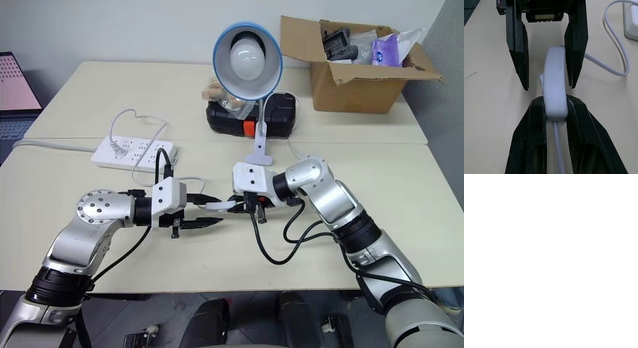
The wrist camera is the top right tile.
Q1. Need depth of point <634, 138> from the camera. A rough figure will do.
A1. 18 cm.

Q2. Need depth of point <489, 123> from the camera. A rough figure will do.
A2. 15 cm.

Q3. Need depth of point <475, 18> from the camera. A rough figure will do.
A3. 22 cm.

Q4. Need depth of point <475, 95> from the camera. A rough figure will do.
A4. 16 cm.

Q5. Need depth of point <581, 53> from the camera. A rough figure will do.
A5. 11 cm.

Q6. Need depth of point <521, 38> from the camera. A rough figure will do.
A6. 11 cm.

